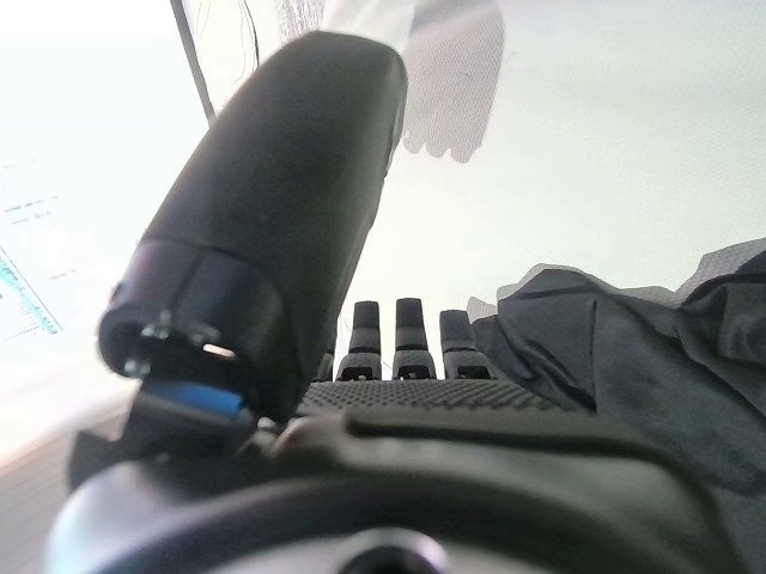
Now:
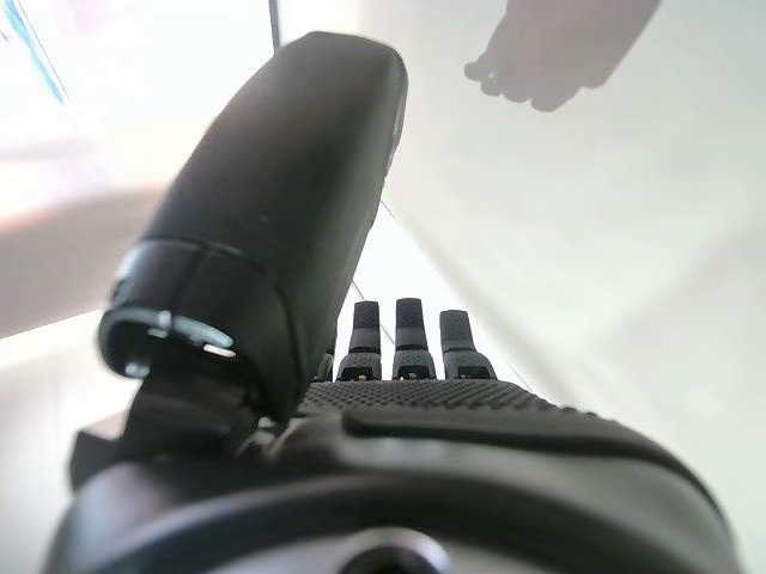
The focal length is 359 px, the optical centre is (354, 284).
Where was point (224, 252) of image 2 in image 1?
on the gripper
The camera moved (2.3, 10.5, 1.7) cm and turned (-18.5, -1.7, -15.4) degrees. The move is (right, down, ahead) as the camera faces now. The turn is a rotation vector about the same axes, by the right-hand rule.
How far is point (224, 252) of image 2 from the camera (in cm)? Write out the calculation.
In image 1: it moves with the camera, so can't triangulate
Estimated depth ≈ 5.2 cm
